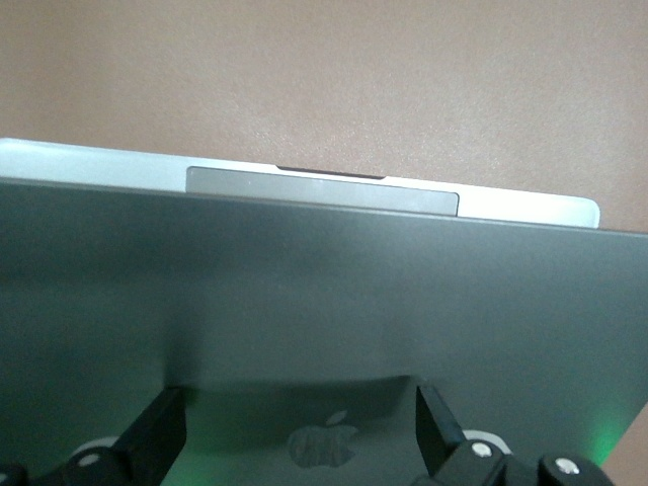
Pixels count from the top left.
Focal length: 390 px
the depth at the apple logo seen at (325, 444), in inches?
7
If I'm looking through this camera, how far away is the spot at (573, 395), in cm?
17
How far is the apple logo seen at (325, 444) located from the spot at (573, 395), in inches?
4
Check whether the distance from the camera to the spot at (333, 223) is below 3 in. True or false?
False
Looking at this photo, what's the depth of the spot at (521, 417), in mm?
174
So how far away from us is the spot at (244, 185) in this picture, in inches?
7
